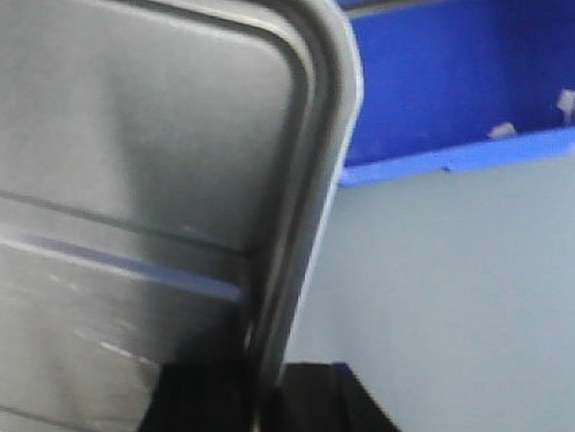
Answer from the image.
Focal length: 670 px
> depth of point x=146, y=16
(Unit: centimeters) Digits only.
10.3
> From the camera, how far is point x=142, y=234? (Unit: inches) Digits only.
4.4
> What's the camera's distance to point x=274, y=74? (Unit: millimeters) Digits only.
103
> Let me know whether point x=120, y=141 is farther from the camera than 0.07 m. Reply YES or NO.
YES.
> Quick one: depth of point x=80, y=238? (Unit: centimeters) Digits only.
11.3
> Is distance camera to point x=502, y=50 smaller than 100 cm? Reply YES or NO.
YES.
